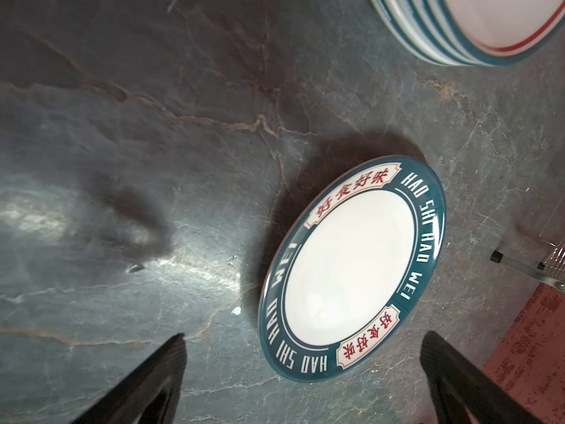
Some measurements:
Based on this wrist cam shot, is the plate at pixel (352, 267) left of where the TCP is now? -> No
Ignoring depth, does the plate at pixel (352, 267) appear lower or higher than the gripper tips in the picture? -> Higher
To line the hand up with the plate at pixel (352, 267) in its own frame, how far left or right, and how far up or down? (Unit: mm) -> Right 38 millimeters; down 33 millimeters
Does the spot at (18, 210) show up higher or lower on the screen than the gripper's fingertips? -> Higher
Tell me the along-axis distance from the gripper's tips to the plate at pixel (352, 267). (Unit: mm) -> Around 84 millimeters
